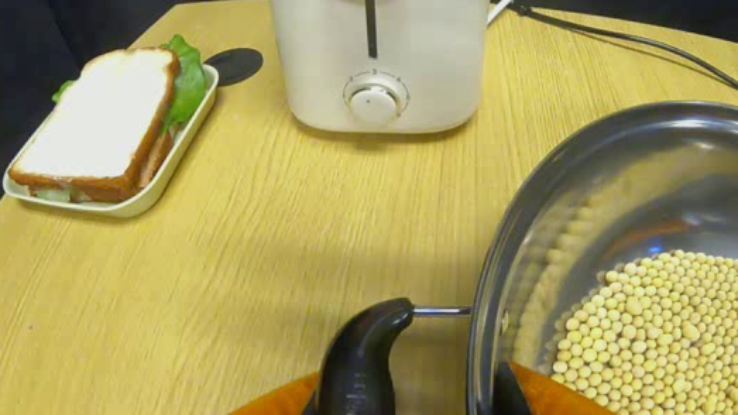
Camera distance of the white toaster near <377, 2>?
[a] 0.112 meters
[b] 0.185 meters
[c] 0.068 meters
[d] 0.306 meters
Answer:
b
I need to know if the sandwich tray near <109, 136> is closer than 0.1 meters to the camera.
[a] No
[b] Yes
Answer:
a
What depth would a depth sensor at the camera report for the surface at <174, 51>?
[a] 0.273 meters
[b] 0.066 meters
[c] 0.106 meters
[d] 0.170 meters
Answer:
a
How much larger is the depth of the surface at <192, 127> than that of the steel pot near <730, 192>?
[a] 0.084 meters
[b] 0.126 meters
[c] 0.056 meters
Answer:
a
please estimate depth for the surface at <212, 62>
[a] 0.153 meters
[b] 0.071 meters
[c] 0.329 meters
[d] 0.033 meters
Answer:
c
